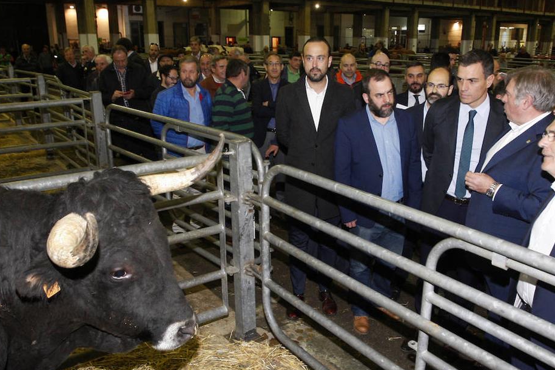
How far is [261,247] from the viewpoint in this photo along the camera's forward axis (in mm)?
3455

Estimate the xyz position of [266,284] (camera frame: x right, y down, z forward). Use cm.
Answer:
(-8, 73, 353)

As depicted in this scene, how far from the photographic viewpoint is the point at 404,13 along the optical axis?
39.3 m

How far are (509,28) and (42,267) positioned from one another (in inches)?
2266

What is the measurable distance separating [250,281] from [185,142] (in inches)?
95.7

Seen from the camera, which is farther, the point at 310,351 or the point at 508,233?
the point at 310,351

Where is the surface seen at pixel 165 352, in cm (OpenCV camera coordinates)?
(-83, 125, 361)

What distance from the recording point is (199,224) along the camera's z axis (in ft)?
18.8

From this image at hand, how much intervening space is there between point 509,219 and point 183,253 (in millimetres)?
3766

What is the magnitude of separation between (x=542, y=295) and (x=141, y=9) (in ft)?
104

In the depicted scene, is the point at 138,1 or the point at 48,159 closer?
the point at 48,159

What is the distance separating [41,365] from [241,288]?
149 centimetres

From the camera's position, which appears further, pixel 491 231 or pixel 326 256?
pixel 326 256

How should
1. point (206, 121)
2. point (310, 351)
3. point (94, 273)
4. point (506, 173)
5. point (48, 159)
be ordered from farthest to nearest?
point (48, 159)
point (206, 121)
point (310, 351)
point (506, 173)
point (94, 273)

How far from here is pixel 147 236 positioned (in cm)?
242

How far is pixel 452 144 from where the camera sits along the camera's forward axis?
12.2 ft

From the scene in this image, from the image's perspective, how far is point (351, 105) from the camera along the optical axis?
4463 mm

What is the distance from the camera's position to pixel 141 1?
98.5 feet

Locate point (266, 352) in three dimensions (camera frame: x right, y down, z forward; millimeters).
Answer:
(-77, 1248, 3548)

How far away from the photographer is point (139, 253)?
2.38m

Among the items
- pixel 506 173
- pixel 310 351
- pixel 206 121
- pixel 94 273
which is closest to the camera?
pixel 94 273

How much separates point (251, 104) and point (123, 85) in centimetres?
216

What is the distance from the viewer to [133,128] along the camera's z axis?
752 centimetres
